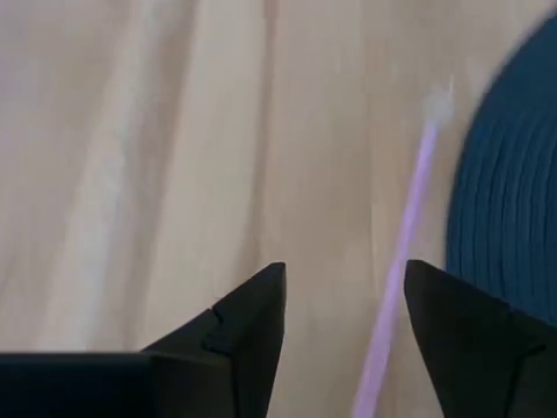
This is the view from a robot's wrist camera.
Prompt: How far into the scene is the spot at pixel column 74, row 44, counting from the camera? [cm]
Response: Roughly 21.4 cm.

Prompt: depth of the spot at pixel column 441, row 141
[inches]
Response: I'd say 6.0 in.

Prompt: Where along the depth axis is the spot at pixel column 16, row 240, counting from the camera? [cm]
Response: Estimated at 17.5 cm.

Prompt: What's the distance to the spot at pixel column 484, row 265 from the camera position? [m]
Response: About 0.129 m.

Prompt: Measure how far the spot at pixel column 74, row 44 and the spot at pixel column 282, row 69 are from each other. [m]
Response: About 0.121 m apart.

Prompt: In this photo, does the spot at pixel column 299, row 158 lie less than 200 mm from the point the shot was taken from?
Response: Yes

